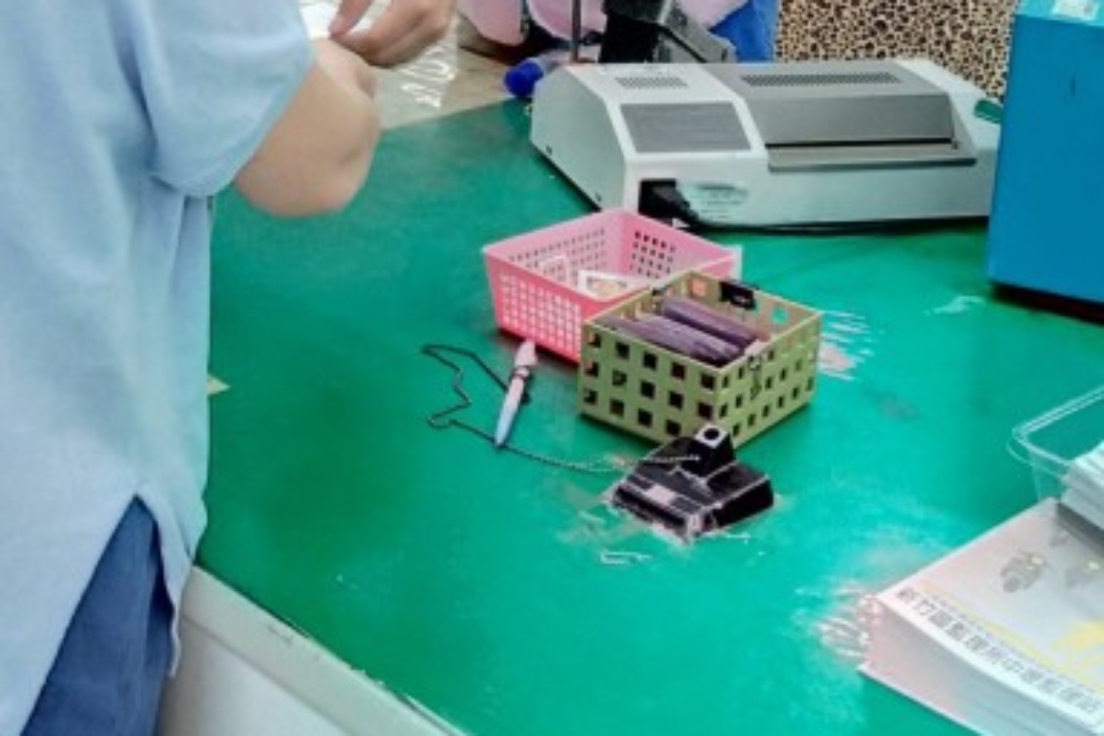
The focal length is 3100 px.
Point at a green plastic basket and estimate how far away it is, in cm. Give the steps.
Pixel: (697, 383)
Edges: (579, 383), (817, 349)
Span in pixels = sqrt((817 - 579)**2 + (383 - 349)**2) = 240 px
Actual span ~ 17.0 cm
Distance from the camera = focal length * actual span / span in pixels = 3100 * 17.0 / 240 = 219.6 cm
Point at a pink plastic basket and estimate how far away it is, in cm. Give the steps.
Pixel: (576, 254)
Edges: (493, 297), (731, 248)
Span in pixels = sqrt((731 - 493)**2 + (297 - 248)**2) = 243 px
Actual span ~ 18.5 cm
Distance from the camera = focal length * actual span / span in pixels = 3100 * 18.5 / 243 = 236.0 cm
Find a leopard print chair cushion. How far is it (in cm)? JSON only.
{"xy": [889, 15], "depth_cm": 337.1}
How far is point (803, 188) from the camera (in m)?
2.527
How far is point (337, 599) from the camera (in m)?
2.007
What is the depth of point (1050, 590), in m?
1.972
